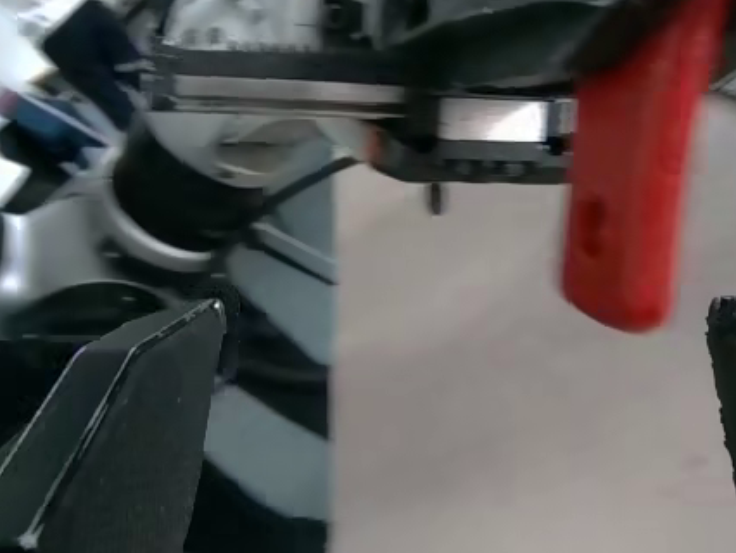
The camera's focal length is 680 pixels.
Estimate the distance that separates the point at (14, 469) and the point at (21, 275).
A. 10 in
B. 6 in
-> A
Estimate the distance that separates the point at (425, 92) and the point at (629, 272).
A. 4 in
B. 2 in
C. 1 in
-> B
Estimate the distance that separates the point at (591, 146) and the point at (272, 87).
A. 4 in
B. 2 in
-> B
